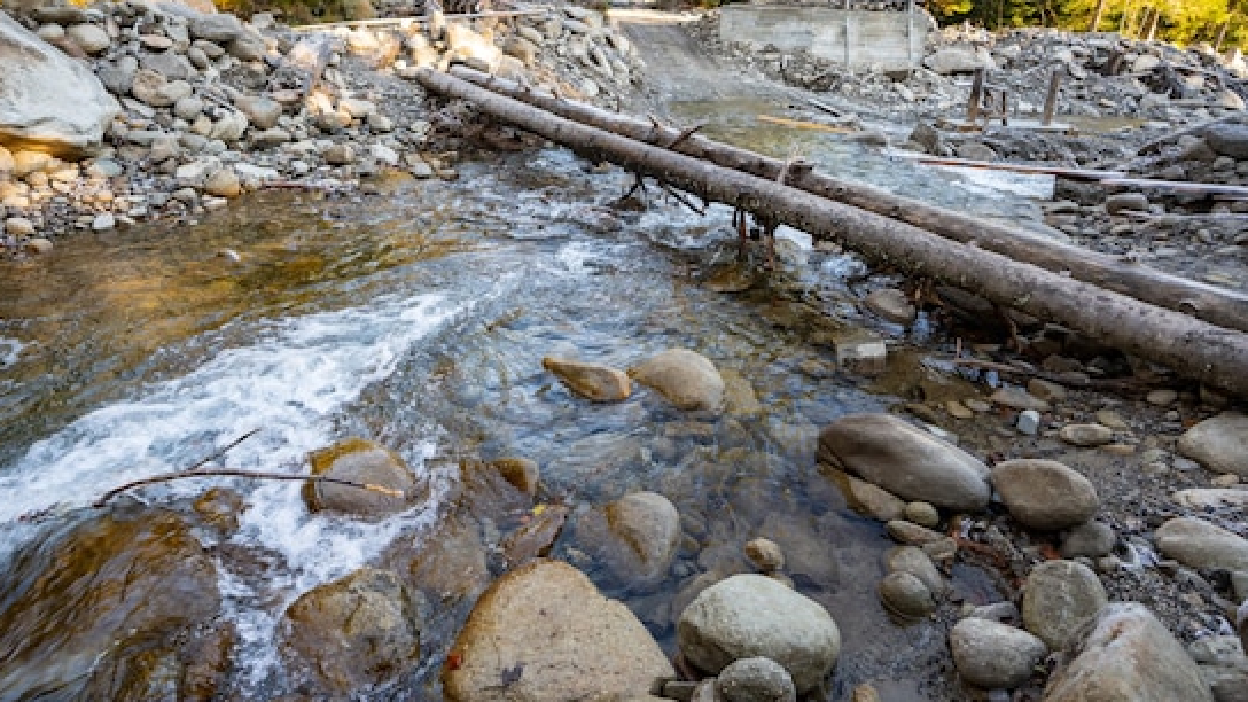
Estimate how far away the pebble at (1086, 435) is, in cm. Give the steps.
Endpoints: (1058, 435), (1114, 435)
True span ≈ 33.2 cm
Apparent span = 1114 - 1058 = 56 px
Focal length ≈ 590 px
Distance = focal length * true span / apparent span = 590 * 33.2 / 56 = 349.8 cm
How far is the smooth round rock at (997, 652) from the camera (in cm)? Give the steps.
Endpoints: (949, 651), (1047, 651)
True span ≈ 36.3 cm
Apparent span = 1047 - 949 = 98 px
Distance = focal length * true span / apparent span = 590 * 36.3 / 98 = 218.5 cm
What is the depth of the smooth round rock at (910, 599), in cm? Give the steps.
Endpoints: (879, 597), (934, 597)
True span ≈ 23.8 cm
Apparent span = 934 - 879 = 55 px
Distance = focal length * true span / apparent span = 590 * 23.8 / 55 = 255.3 cm
